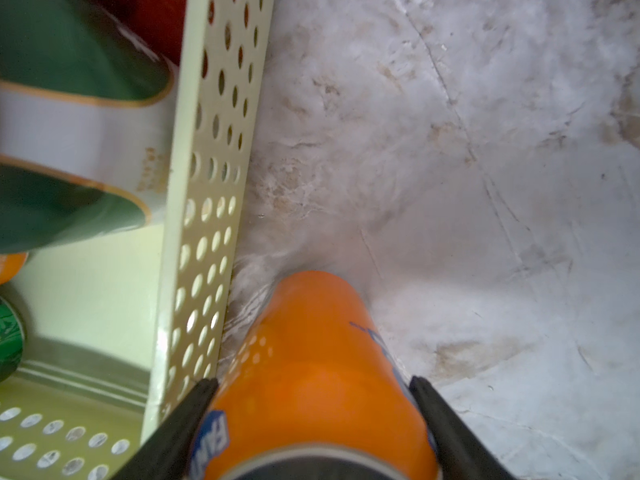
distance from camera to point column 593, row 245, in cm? 15.2 cm
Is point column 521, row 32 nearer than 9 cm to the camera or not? no
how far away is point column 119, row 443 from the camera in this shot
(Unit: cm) 16.4 cm
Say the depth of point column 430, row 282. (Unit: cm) 16.0 cm
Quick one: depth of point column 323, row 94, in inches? 5.9 in
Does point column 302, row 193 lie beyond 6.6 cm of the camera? yes
